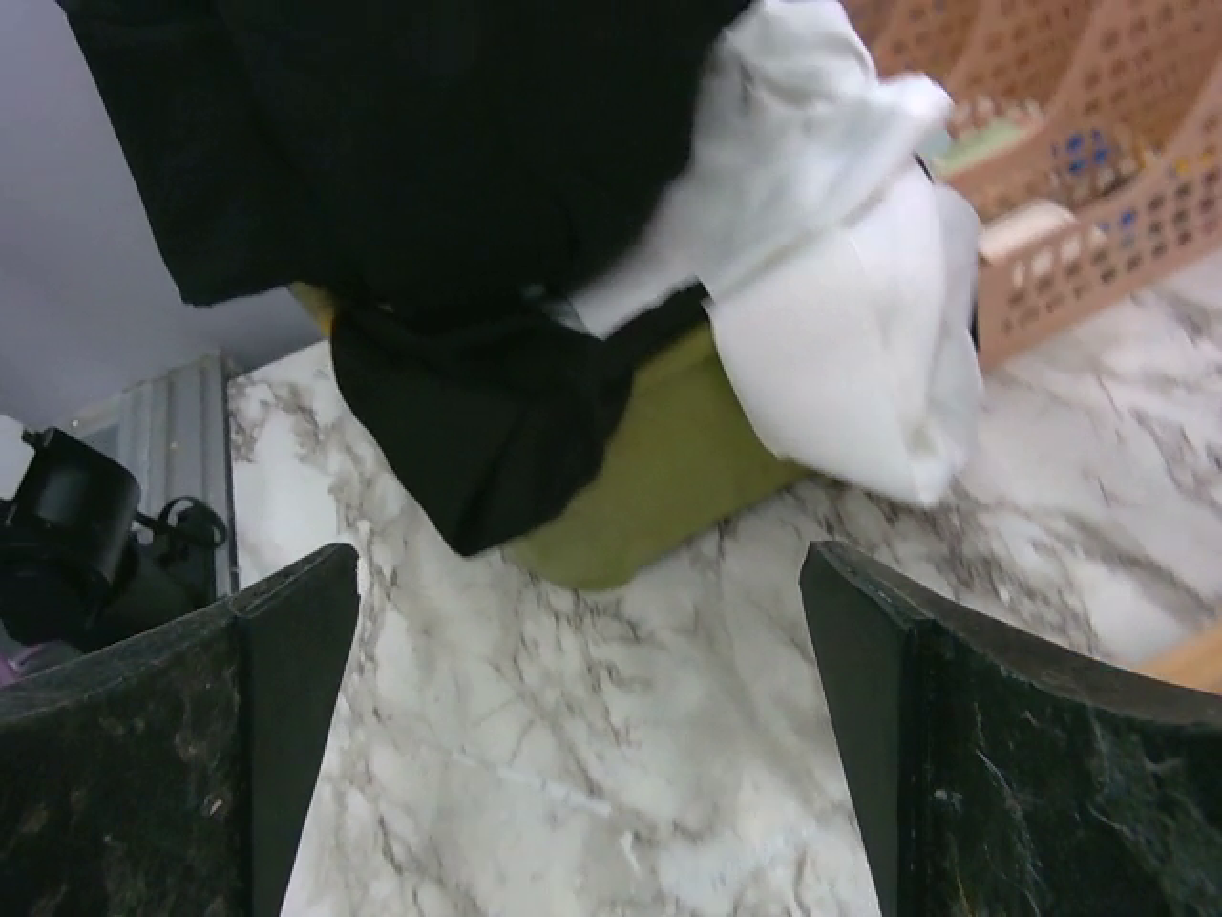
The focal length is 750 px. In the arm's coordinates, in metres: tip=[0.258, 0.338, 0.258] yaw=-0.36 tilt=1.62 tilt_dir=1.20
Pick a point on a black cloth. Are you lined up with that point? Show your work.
Black cloth: at (430, 161)
Spot straight below the gripper: (708, 870)
Offset right in the picture ≈ -0.047 m
Offset up in the picture ≈ 0.146 m
Picture right, in the arm's axes = (cos(yaw), sin(yaw)) = (cos(-0.36), sin(-0.36)) = (0.936, -0.352)
Picture up, in the arm's axes = (-sin(yaw), cos(yaw)) = (0.352, 0.936)
Move = offset right × picture right + offset up × picture up = -0.047 × (0.936, -0.352) + 0.146 × (0.352, 0.936) = (0.007, 0.153) m
New position = tip + move = (0.258, 0.338) + (0.007, 0.153) = (0.265, 0.491) m
Length of the move = √(0.007² + 0.153²) = 0.153 m
Lined up (within 0.02 m)? 0.153 ≥ 0.02, so no
